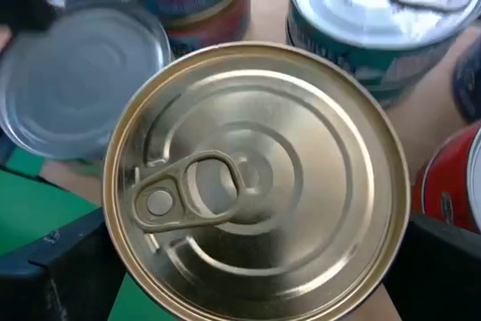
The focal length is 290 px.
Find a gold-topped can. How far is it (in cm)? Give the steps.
Position in the image: (255, 178)
Edge pixels: (103, 181), (408, 181)
Span in pixels = 408 - 103 = 305 px
True span ~ 8.7 cm
Depth = focal length * true span / span in pixels = 290 * 8.7 / 305 = 8.3 cm
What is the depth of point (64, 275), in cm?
6.3
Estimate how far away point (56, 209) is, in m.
0.37
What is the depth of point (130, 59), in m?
0.15
